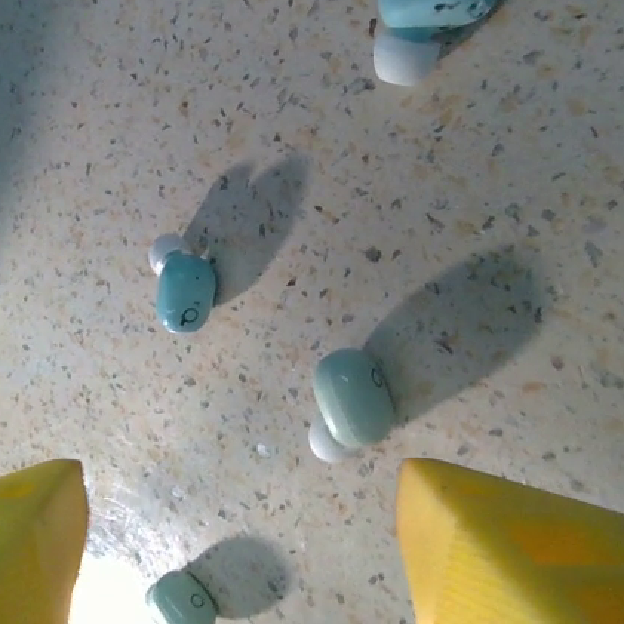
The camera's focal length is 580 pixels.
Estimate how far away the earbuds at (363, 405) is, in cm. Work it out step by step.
Actual size ≈ 1.6 cm
Opposite edges: (319, 405), (393, 405)
Size in the image = 393 − 319 = 74 px
Depth = focal length × actual size ÷ size in the image = 580 × 1.6 ÷ 74 = 12.5 cm
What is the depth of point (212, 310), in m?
0.161
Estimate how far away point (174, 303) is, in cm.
15.1
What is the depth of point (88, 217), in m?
0.193
